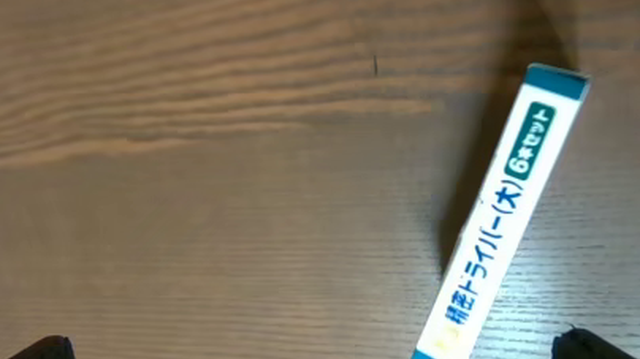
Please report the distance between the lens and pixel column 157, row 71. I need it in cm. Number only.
32
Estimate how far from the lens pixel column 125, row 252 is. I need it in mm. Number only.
362
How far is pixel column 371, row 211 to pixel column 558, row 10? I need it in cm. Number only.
14
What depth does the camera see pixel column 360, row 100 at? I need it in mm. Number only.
281
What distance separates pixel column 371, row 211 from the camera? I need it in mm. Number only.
291
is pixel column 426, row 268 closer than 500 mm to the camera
yes
